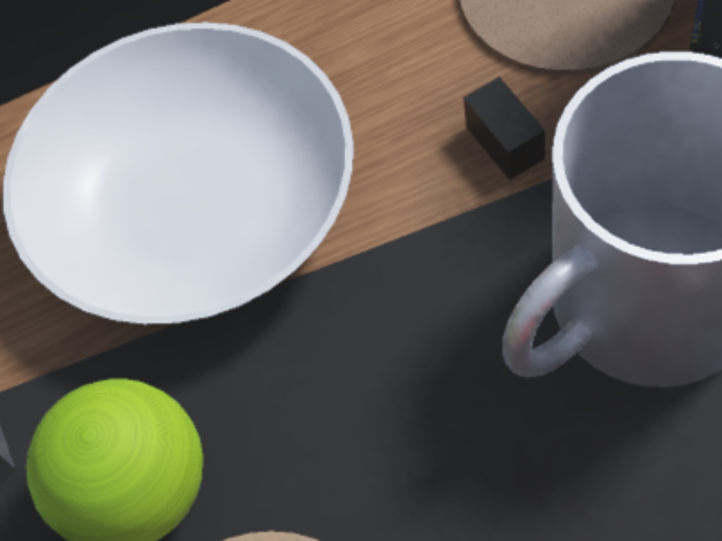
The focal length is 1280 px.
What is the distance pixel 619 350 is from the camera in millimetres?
461

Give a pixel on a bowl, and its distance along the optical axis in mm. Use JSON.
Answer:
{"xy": [177, 174], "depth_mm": 547}

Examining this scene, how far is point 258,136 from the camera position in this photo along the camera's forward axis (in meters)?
0.55

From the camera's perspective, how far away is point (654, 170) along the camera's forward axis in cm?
48.9

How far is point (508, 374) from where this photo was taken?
49.0cm

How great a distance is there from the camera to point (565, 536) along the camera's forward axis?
0.46m

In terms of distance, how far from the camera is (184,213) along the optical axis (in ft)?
1.76

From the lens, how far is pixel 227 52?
550 mm

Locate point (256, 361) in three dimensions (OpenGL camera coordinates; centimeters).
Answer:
(-4.1, -3.6, -50.6)

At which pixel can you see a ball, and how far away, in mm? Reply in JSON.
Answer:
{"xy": [115, 465], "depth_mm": 430}

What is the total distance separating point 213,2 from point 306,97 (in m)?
0.50

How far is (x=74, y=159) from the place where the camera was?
54.6cm

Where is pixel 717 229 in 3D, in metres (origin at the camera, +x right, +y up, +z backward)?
(0.141, 0.016, -0.503)
